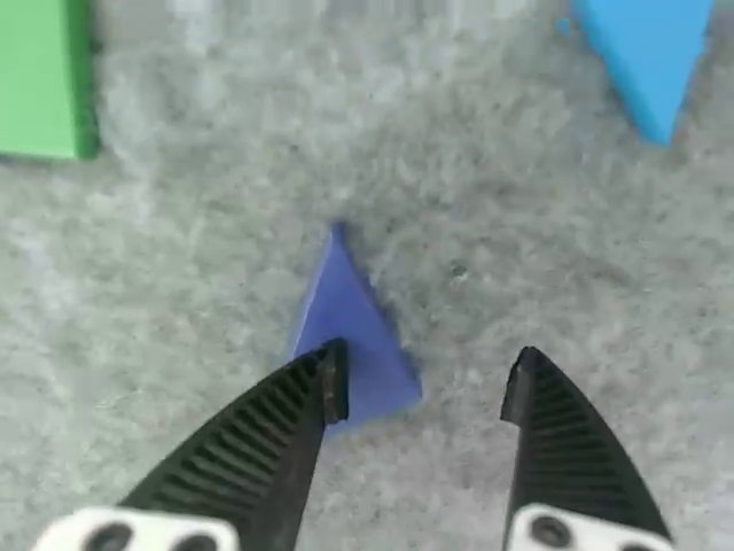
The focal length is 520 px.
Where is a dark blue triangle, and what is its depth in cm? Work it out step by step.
Position in the image: (350, 327)
Edges: (292, 352), (382, 309)
Apparent size = √((382 − 292)² + (352 − 309)²) = 100 px
Physical size ≈ 2.5 cm
Distance = focal length × physical size / apparent size = 520 × 2.5 / 100 = 13.0 cm
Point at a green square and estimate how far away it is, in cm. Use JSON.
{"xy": [45, 77], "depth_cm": 9.8}
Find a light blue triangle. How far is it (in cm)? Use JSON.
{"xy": [650, 47], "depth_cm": 9.5}
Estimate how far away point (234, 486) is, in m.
0.083
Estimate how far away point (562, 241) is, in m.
0.119
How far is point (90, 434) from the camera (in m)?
0.139
